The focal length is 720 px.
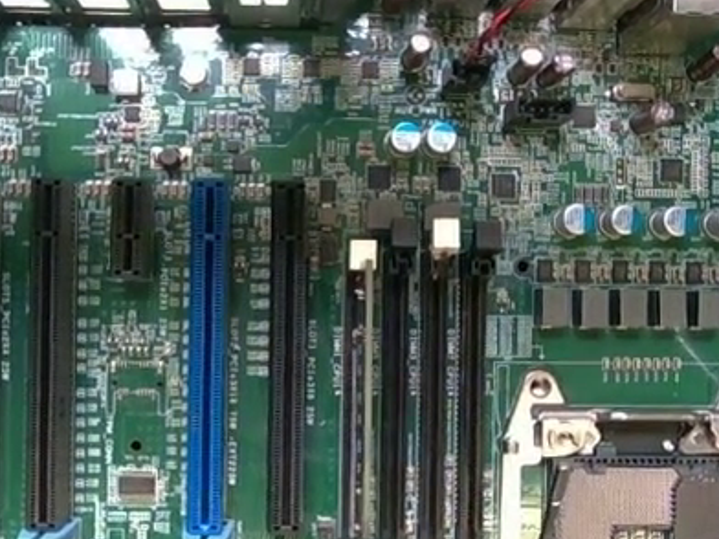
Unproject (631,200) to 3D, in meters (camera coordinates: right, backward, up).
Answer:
(0.074, -0.202, 0.019)

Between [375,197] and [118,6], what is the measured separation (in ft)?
0.27

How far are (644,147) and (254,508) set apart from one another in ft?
0.47

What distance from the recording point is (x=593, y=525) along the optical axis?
0.20m

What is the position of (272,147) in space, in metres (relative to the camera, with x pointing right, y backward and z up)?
(-0.024, -0.194, 0.033)

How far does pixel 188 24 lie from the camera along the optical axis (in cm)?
19.2

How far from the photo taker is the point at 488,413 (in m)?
0.20

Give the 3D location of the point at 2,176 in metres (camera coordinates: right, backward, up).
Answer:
(-0.095, -0.186, 0.025)

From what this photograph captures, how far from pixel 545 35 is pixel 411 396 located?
4.11 inches

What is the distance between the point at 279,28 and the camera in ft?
0.64

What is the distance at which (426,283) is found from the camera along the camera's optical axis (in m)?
0.19

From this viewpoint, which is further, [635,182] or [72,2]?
[635,182]

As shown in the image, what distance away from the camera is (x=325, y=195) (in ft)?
0.64

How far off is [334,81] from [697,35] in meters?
0.09

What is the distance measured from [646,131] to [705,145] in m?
0.02

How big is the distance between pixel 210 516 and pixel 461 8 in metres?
0.15

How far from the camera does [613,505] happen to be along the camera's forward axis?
0.20 m

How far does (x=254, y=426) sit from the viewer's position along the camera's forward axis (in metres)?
0.19

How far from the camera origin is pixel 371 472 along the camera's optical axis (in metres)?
0.19
